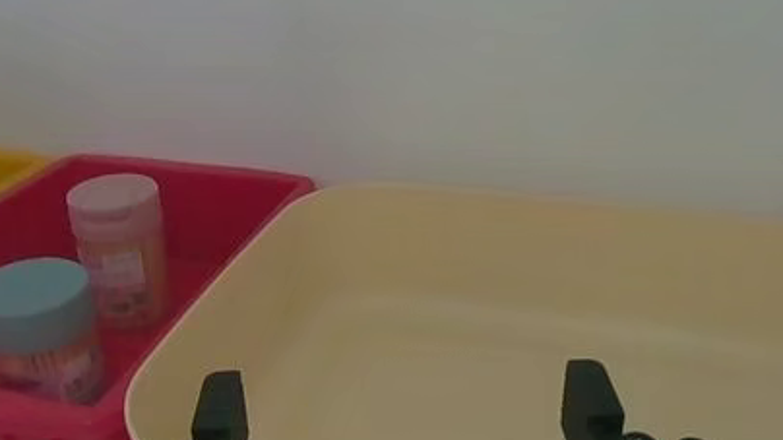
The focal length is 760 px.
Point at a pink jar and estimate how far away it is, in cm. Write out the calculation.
Position in the image: (113, 210)
Opposite edges: (109, 175), (134, 326)
Span in pixels = √((134 − 109)² + (326 − 175)²) = 153 px
Real span ≈ 8.7 cm
Distance from the camera = focal length × real span / span in pixels = 760 × 8.7 / 153 = 43.2 cm
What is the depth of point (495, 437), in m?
0.36
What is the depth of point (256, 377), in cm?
38.4
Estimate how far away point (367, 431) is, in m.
0.37
